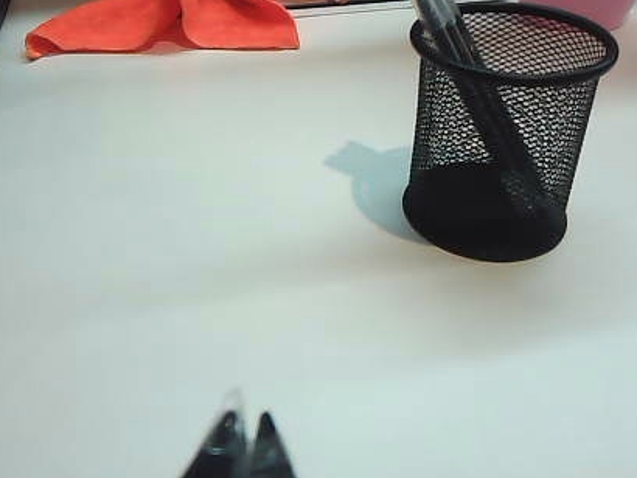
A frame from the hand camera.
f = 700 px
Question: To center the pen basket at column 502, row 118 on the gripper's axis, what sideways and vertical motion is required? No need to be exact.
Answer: The sideways and vertical offset from the gripper's axis to the pen basket at column 502, row 118 is 9 centimeters right and 5 centimeters down.

